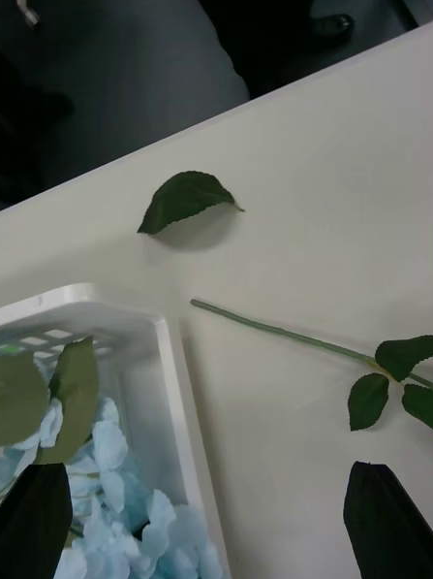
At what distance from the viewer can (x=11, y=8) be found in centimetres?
166.4

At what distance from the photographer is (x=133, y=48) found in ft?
4.722

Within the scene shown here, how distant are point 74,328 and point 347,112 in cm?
32.8

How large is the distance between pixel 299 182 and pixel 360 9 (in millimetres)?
1192

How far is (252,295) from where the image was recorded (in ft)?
1.184

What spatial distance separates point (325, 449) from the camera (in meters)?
0.318

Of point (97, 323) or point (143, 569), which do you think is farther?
point (97, 323)

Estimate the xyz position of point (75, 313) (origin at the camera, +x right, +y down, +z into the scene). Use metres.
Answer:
(-0.109, 0.019, 0.290)

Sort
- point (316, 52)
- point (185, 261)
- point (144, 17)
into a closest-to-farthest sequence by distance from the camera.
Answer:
point (185, 261)
point (316, 52)
point (144, 17)

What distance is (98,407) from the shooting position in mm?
287

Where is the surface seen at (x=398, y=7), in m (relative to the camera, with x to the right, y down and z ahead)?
(0.558, -0.865, 1.155)

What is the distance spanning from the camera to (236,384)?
348 millimetres

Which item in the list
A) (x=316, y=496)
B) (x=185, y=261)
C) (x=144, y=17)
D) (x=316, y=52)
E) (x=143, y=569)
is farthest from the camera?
(x=144, y=17)

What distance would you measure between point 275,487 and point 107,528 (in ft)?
0.473

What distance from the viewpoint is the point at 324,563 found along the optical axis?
30.1cm

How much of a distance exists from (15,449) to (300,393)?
0.237 meters

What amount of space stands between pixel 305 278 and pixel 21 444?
270 millimetres

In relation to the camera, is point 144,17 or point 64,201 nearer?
point 64,201

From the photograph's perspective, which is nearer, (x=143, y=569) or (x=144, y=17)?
(x=143, y=569)

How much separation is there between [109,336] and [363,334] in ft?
0.749

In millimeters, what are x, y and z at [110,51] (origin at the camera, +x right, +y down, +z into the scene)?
(-415, -935, 1464)

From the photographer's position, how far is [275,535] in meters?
0.314

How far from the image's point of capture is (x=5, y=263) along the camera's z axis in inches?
17.63
